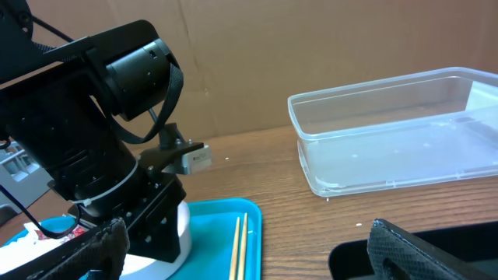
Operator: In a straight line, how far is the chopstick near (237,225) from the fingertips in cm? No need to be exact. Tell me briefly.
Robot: Estimated at 27 centimeters.
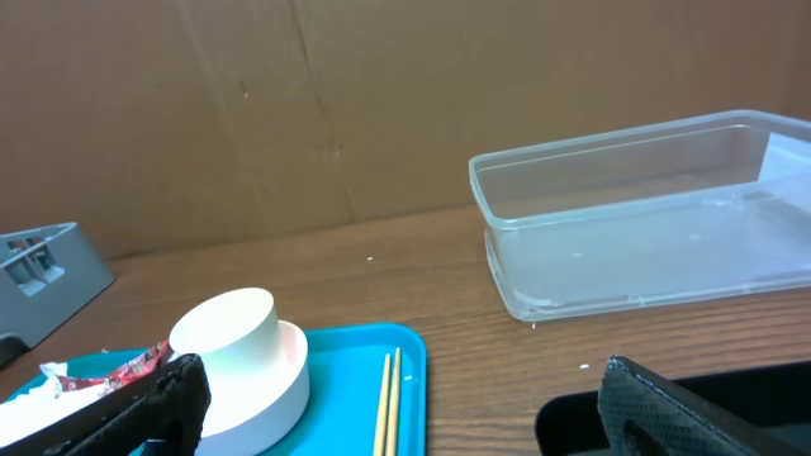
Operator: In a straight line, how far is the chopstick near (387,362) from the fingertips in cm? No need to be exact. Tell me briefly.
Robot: Estimated at 27 centimeters.
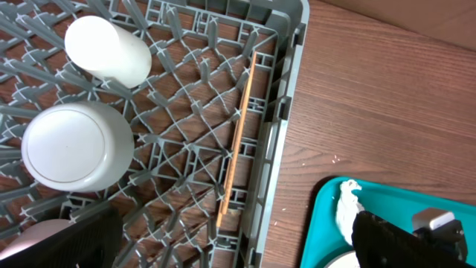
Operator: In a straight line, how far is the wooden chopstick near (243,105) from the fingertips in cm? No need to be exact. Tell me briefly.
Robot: Estimated at 25 centimeters.
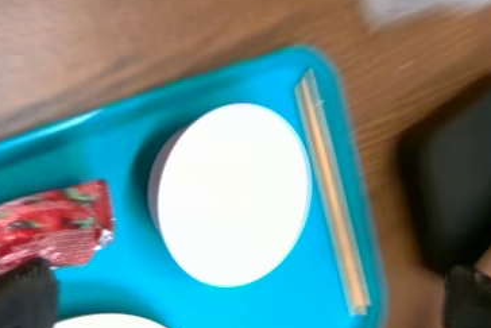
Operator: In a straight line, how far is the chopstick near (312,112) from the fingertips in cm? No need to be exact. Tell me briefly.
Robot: Estimated at 31 centimeters.
